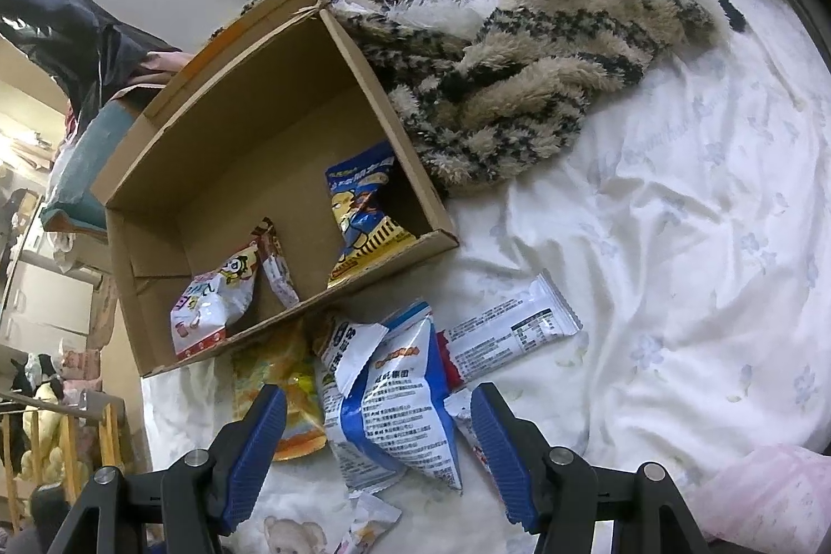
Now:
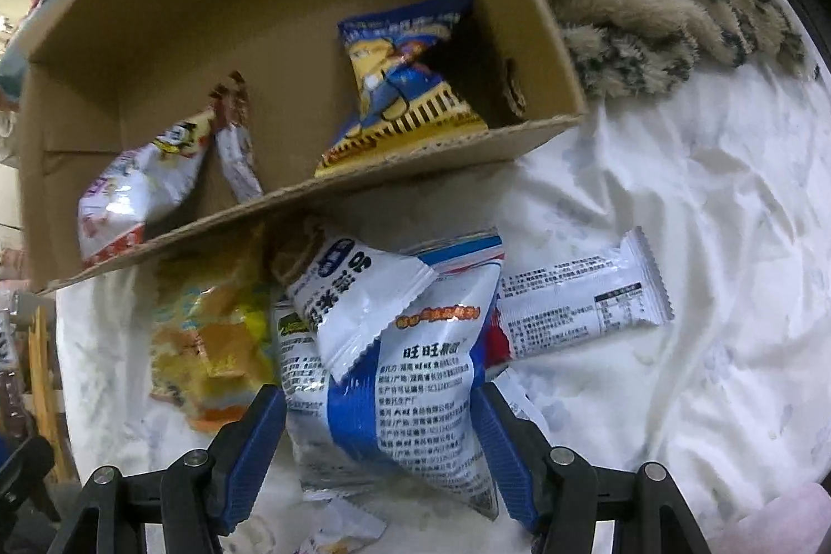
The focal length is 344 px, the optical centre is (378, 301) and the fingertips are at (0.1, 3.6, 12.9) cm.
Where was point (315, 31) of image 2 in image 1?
[312, 177]
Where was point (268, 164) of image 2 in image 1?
[299, 278]
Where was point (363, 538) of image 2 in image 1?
[383, 522]
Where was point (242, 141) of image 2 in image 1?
[280, 266]
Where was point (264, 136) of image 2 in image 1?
[293, 258]
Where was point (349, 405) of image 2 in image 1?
[351, 415]
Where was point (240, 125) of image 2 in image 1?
[277, 255]
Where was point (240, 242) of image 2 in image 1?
[289, 333]
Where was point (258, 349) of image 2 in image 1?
[307, 397]
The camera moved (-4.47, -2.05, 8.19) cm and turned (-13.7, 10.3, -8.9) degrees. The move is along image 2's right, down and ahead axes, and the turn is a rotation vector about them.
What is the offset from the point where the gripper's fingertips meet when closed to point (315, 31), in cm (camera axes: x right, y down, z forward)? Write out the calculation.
In image 1: (312, 177)
Lens distortion: too large to triangulate
Depth: about 15.6 cm
Right of the camera: about -3.8 cm
Down from the camera: about -16.2 cm
Offset = (right, down, depth) - fingertips = (-3.8, -16.2, 15.6) - (0.1, 3.6, 12.9) = (-3.9, -19.8, 2.7) cm
Between the fingers? no
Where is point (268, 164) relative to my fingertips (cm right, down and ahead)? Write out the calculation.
In image 1: (299, 278)
Lens distortion: too large to triangulate
Depth: about 17.8 cm
Right of the camera: about -6.3 cm
Down from the camera: about -7.9 cm
Offset = (right, down, depth) - fingertips = (-6.3, -7.9, 17.8) - (0.1, 3.6, 12.9) = (-6.4, -11.5, 4.9) cm
Between the fingers? no
